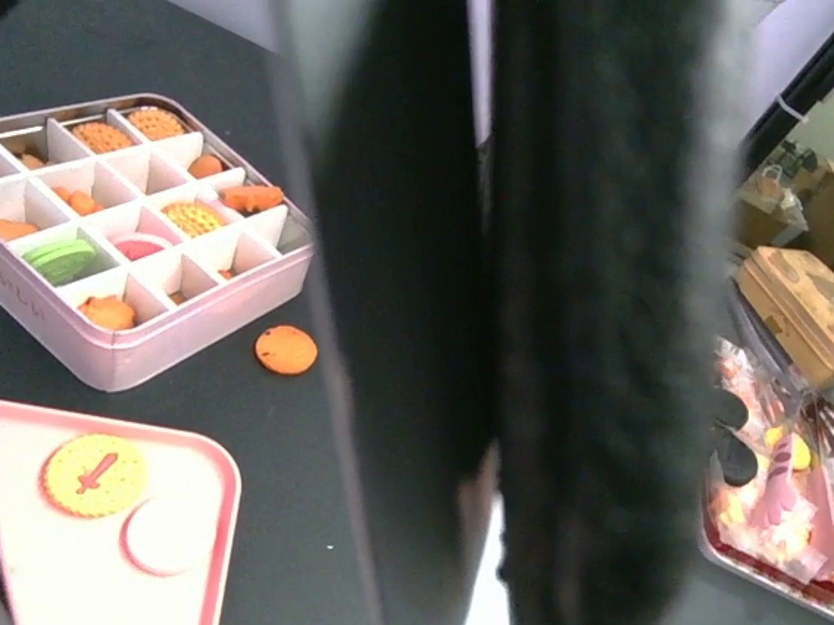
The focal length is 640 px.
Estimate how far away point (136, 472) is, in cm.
35.4
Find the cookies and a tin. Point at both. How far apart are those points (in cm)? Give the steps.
Cookies: at (96, 137), depth ~ 44.5 cm
Tin: at (155, 346), depth ~ 38.2 cm
Gap across the image ~ 16.6 cm
Depth gap = 44.5 - 38.2 = 6.3 cm
Distance = sqrt(gap across the image**2 + depth gap**2) = sqrt(16.6**2 + 6.3**2) = 17.8 cm
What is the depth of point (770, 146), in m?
0.777
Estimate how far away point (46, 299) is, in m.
0.353
